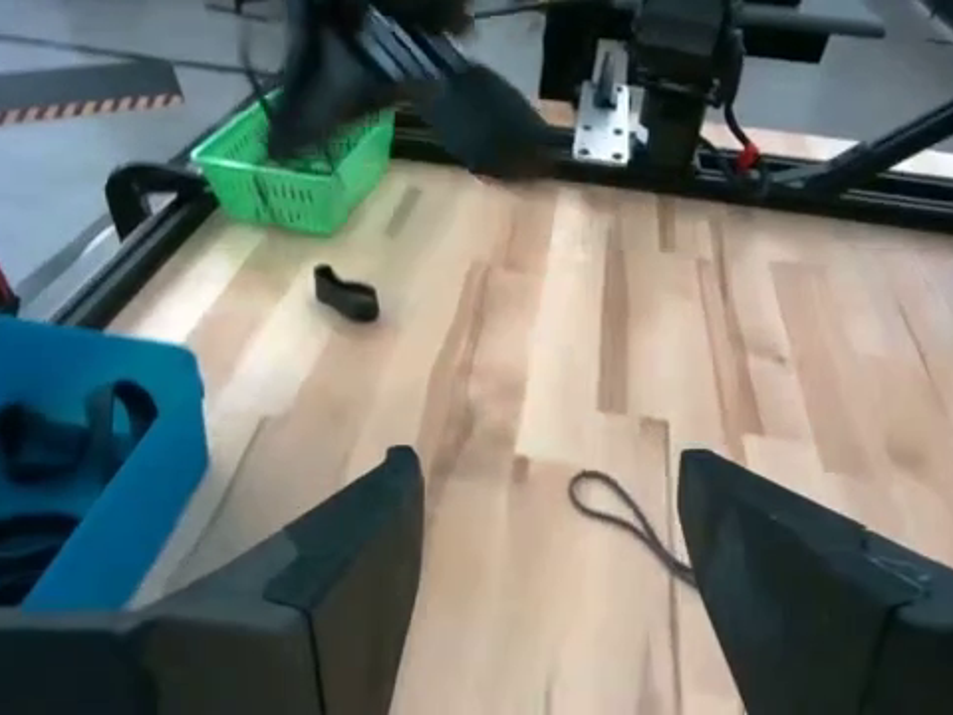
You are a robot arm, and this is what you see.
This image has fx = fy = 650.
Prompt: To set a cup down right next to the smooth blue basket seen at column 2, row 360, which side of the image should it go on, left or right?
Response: left

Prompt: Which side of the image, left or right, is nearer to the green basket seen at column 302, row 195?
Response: left

